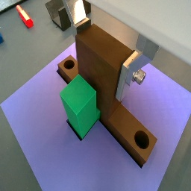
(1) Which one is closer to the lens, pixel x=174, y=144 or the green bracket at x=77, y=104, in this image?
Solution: It looks like the green bracket at x=77, y=104 is nearer.
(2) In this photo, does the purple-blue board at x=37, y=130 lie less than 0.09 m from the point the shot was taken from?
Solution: no
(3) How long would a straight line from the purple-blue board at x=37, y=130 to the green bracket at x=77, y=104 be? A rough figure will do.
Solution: Straight line: 9 cm.
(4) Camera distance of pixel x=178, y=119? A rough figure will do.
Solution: Estimated at 17 cm.
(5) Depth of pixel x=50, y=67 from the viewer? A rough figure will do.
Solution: Approximately 22 cm.
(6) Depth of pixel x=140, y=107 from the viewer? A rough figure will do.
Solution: Roughly 18 cm from the viewpoint.
